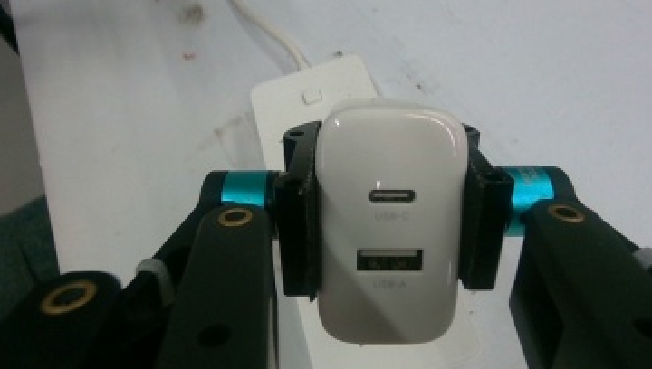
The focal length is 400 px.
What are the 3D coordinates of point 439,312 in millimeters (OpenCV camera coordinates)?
(28, 31, 96)

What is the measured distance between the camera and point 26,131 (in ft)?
4.131

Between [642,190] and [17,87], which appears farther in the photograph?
[17,87]

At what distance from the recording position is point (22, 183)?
117.2 centimetres

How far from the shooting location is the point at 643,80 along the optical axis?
0.270 metres

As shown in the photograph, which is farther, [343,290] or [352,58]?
[352,58]

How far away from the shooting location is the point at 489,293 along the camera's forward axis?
9.06 inches

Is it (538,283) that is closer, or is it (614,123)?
(538,283)

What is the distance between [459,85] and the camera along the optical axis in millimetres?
295

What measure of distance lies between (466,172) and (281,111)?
0.670 ft

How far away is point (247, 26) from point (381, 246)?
32.6cm

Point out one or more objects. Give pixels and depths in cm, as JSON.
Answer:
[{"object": "white USB charger", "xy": [392, 230], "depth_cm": 9.1}, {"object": "strip", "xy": [325, 94], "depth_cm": 27.6}]

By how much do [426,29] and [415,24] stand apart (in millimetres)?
11

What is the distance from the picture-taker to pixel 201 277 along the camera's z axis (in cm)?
6.2

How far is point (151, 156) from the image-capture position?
318 millimetres

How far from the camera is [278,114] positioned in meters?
0.276

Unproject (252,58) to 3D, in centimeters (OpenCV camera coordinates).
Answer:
(-6.3, -11.0, 34.4)

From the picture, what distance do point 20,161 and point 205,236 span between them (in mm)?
1443
